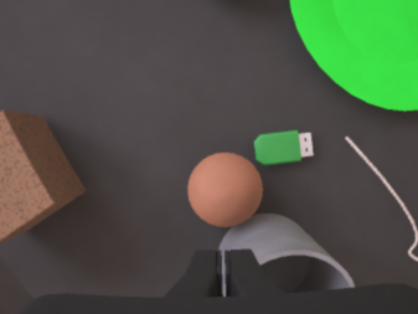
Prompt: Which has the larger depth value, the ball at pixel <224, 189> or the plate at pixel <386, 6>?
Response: The plate

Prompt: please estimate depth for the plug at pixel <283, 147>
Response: 317 mm

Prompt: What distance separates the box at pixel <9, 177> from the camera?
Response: 254 mm

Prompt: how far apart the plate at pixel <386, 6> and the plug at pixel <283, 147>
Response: 163 mm

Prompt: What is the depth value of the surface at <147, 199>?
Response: 329 mm

